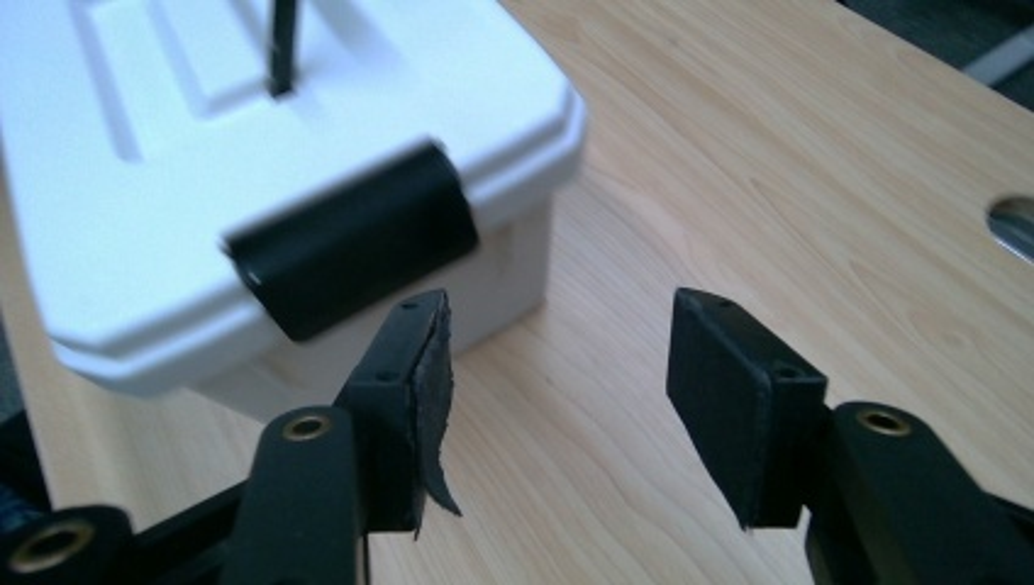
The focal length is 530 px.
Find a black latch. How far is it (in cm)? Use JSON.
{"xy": [332, 257], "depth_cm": 15.5}
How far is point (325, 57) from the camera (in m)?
0.19
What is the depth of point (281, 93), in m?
0.18
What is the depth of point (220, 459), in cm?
26.5
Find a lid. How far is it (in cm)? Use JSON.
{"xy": [159, 152], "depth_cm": 17.0}
